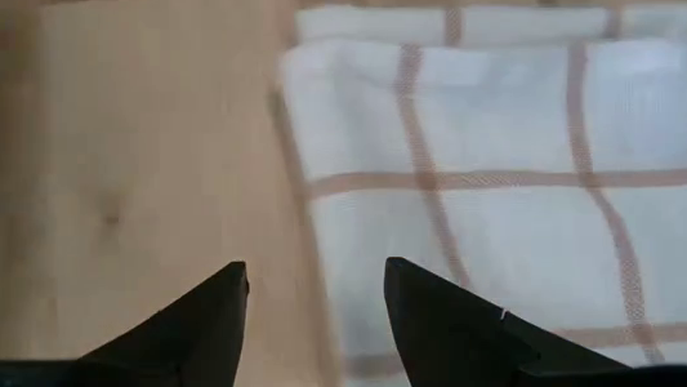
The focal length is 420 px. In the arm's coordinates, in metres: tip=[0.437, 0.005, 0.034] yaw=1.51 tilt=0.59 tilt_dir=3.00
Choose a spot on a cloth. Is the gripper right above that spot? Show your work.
Cloth: at (496, 154)
Going straight down, the gripper lands at: (310, 284)
Error right in the picture ≈ 0.074 m
Error up in the picture ≈ 0.051 m
Picture right, in the arm's axes = (cos(yaw), sin(yaw)) = (cos(1.51), sin(1.51)) = (0.061, 0.998)
Picture up, in the arm's axes = (-sin(yaw), cos(yaw)) = (-0.998, 0.061)
Move = error right × picture right + error up × picture up = 0.074 × (0.061, 0.998) + 0.051 × (-0.998, 0.061) = (-0.046, 0.077) m
Target = tip + move = (0.437, 0.005) + (-0.046, 0.077) = (0.391, 0.082) m
Length of the move = √((-0.046)² + 0.077²) = 0.090 m
Lined up (within 0.02 m)? 0.090 ≥ 0.02, so no
